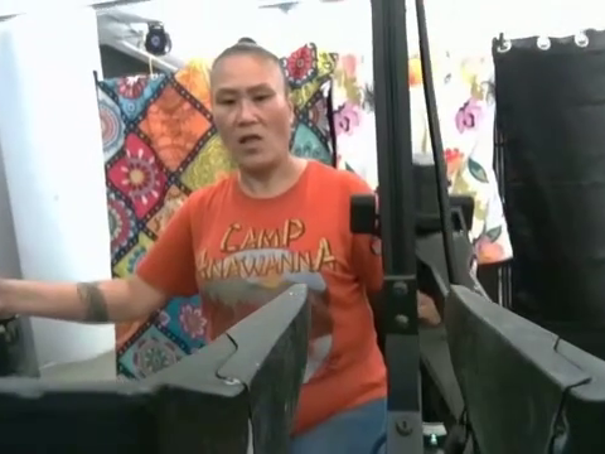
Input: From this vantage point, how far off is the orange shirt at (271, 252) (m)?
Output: 0.85 meters
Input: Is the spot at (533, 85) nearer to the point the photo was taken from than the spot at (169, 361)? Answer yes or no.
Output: yes
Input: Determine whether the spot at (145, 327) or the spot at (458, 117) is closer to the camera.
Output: the spot at (458, 117)
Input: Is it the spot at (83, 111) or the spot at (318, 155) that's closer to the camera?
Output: the spot at (318, 155)
